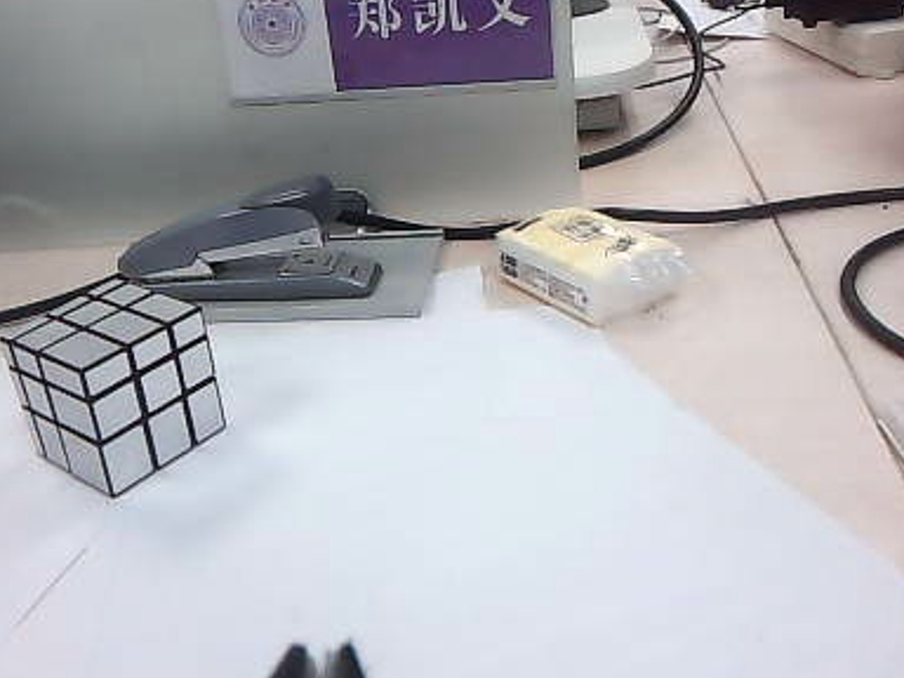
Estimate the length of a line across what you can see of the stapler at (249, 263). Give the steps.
Actual size ~ 5.3 cm
Edges: (246, 197), (251, 301)
Size in pixels = sqrt((251 - 246)**2 + (301 - 197)**2) = 104 px
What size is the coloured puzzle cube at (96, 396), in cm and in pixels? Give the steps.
Actual size ~ 8.2 cm
Edges: (30, 432), (206, 337)
Size in pixels = sqrt((206 - 30)**2 + (432 - 337)**2) = 200 px
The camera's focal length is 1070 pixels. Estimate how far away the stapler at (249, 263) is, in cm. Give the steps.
Depth = focal length * actual size / size in pixels = 1070 * 5.3 / 104 = 54.5 cm
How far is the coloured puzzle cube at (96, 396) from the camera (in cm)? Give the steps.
Depth = focal length * actual size / size in pixels = 1070 * 8.2 / 200 = 43.9 cm
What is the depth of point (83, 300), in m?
0.452
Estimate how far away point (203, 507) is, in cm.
40.6
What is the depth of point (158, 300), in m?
0.442
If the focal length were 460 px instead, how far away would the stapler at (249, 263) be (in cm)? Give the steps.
Depth = focal length * actual size / size in pixels = 460 * 5.3 / 104 = 23.4 cm
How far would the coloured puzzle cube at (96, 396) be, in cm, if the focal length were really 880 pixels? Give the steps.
Depth = focal length * actual size / size in pixels = 880 * 8.2 / 200 = 36.1 cm
